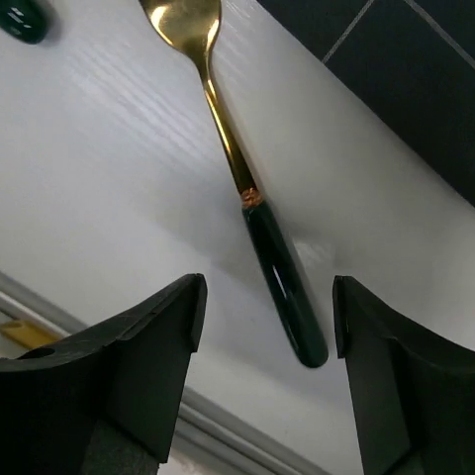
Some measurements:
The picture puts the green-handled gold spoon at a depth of 12 centimeters.
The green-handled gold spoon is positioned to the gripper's left.
